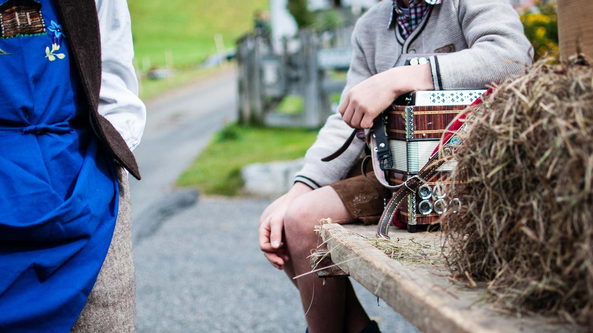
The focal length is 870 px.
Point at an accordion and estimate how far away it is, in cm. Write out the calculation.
Position in the image: (418, 148)
Endpoints: (414, 231), (429, 91)
Size in the image = √((429 − 414)² + (231 − 91)²) = 141 px
Real size ≈ 31.0 cm
Distance = focal length × real size / size in the image = 870 × 31.0 / 141 = 191.3 cm
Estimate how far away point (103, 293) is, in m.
1.967
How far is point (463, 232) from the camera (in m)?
1.630
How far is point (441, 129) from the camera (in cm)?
191.2
